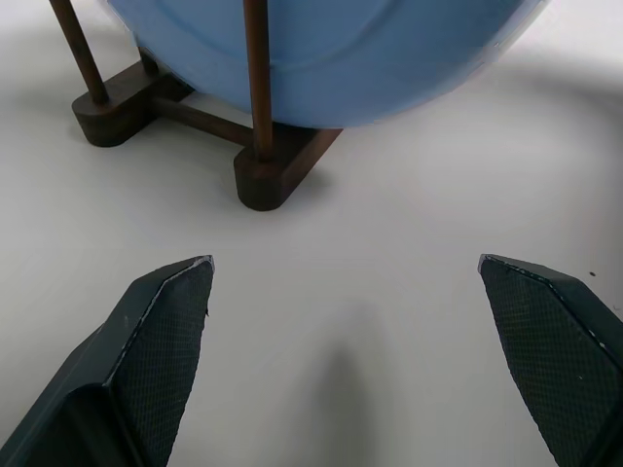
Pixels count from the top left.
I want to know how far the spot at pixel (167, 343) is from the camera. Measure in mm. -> Around 73 mm.
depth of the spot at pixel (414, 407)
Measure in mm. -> Around 116 mm.
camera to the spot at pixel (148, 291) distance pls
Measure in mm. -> Around 72 mm.
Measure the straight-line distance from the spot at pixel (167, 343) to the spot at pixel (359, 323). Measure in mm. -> Around 74 mm.
